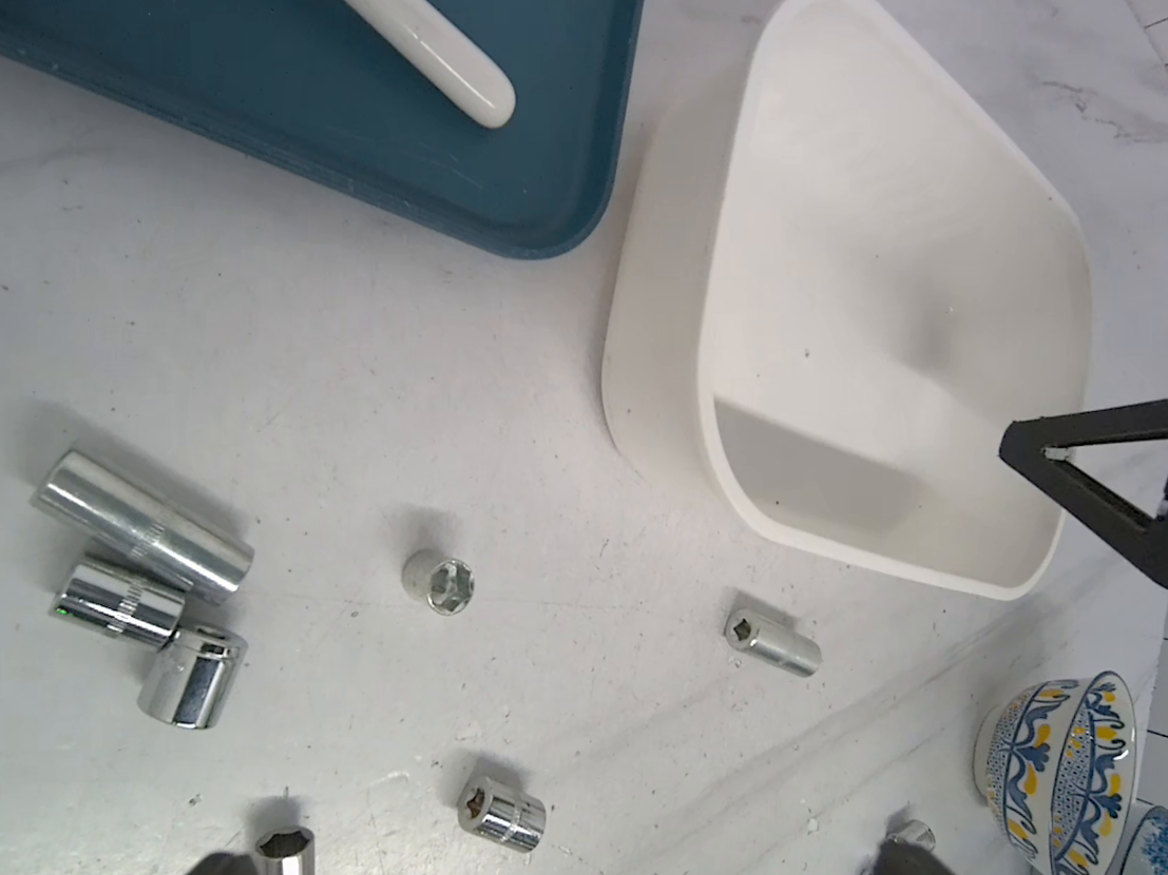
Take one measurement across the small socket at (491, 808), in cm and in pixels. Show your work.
Actual size ~ 2.9 cm
Endpoints: (461, 797), (543, 829)
Size in the image = sqrt((543 - 461)**2 + (829 - 797)**2) = 88 px
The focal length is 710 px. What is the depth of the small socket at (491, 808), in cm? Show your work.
Depth = focal length * actual size / size in the image = 710 * 2.9 / 88 = 23.4 cm
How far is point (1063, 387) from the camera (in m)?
0.328
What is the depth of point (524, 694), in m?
0.250
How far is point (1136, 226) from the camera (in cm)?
52.8
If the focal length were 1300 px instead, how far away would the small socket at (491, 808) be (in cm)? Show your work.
Depth = focal length * actual size / size in the image = 1300 * 2.9 / 88 = 42.8 cm
